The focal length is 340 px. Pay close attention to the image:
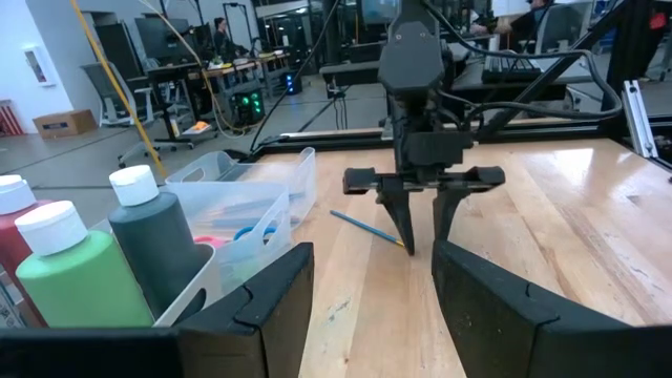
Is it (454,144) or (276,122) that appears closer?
(454,144)

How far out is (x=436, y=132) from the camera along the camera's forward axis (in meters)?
0.332

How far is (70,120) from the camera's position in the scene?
500.9 cm

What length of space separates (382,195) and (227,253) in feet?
0.564

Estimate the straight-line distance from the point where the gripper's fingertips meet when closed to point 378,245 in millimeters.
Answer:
314

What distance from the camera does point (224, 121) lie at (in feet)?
14.399

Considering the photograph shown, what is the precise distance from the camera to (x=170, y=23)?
11.795 ft

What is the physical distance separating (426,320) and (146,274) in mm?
237

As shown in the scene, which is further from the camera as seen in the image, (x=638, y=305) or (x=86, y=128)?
(x=86, y=128)

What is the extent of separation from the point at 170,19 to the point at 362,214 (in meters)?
4.339

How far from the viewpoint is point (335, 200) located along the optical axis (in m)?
0.546

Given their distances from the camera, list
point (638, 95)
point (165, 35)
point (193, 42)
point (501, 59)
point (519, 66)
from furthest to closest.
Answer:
1. point (193, 42)
2. point (165, 35)
3. point (501, 59)
4. point (519, 66)
5. point (638, 95)

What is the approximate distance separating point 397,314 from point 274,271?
0.258 metres

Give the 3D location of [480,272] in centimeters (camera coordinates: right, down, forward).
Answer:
(3.3, 1.9, 8.0)

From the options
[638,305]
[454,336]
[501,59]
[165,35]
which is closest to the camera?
[454,336]

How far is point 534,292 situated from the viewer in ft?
0.226

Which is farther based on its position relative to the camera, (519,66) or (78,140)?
(78,140)

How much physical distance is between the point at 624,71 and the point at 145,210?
2.559 feet

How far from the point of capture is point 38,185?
3534mm

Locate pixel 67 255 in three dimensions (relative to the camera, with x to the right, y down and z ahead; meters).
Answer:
(-0.156, 0.036, 0.194)

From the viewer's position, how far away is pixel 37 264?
19.0cm

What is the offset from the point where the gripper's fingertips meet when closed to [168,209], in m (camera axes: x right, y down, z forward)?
(-0.138, -0.006, 0.146)

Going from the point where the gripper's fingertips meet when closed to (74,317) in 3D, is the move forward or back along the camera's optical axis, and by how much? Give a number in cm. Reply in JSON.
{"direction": "forward", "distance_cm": 9.0}

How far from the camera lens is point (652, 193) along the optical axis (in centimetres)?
45.0

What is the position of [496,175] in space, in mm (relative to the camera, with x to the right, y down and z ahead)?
(175, -18, 377)

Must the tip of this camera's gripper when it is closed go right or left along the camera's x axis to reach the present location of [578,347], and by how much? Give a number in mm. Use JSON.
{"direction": "right", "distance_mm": 24}

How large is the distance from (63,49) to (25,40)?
40.1cm
